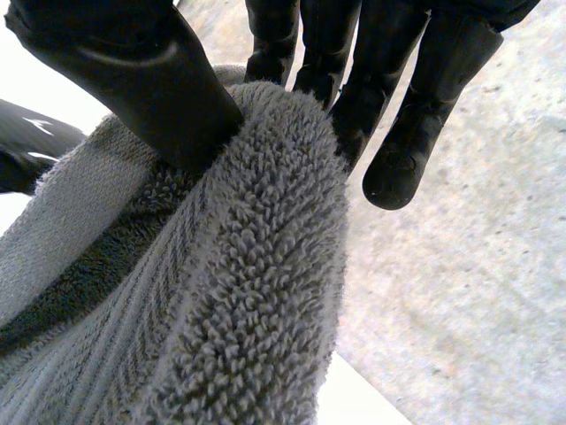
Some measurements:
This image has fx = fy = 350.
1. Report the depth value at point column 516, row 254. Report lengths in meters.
0.589 m
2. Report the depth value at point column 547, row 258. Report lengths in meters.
0.572 m
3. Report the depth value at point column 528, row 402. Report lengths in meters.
0.571 m
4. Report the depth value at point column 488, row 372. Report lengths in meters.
0.595 m
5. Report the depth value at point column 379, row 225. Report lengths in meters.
0.680 m
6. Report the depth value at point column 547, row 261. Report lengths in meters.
0.572 m
